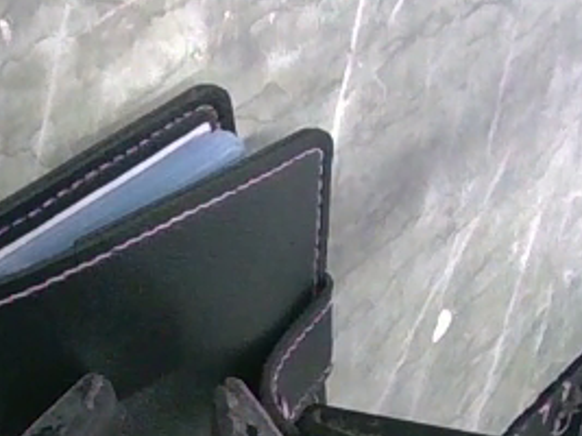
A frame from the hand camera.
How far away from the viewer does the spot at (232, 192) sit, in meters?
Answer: Roughly 0.157 meters
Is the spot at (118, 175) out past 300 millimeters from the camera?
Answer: No
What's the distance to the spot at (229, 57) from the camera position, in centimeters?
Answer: Roughly 17.4 centimeters
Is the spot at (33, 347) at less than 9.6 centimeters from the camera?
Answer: No
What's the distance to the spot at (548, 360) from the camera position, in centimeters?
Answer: Roughly 36.5 centimeters
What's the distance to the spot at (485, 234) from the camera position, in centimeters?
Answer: Roughly 28.4 centimeters
